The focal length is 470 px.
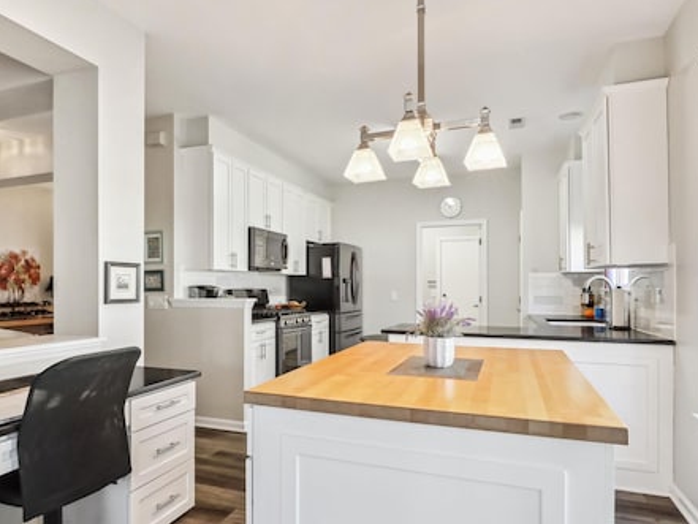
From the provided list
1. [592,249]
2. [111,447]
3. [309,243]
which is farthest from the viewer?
[309,243]

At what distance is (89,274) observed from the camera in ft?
7.94

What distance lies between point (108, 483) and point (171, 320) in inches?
94.0

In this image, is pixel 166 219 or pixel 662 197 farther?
pixel 166 219

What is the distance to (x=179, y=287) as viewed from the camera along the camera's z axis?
4069 millimetres

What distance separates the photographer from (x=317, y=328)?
520 cm

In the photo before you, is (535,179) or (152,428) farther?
(535,179)

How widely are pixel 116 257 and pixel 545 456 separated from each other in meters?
2.27

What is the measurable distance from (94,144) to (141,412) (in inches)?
55.5

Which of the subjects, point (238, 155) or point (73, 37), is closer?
point (73, 37)

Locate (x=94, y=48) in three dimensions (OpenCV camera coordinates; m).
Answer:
(-1.33, -1.11, 2.43)

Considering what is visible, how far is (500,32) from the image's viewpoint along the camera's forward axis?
2.91m

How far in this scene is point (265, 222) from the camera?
4.99 metres

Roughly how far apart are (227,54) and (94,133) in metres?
1.07

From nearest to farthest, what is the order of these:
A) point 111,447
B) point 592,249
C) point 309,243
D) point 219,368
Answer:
point 111,447 < point 592,249 < point 219,368 < point 309,243

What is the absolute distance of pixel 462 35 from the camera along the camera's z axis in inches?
115

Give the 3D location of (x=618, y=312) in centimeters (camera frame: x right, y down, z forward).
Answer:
(190, 36, 343)

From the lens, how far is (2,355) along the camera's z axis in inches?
77.2

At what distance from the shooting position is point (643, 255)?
108 inches

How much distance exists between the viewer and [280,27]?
279 centimetres

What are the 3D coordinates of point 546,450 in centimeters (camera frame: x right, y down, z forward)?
(47, 45, 114)

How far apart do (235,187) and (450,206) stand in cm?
314

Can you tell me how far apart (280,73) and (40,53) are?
153cm
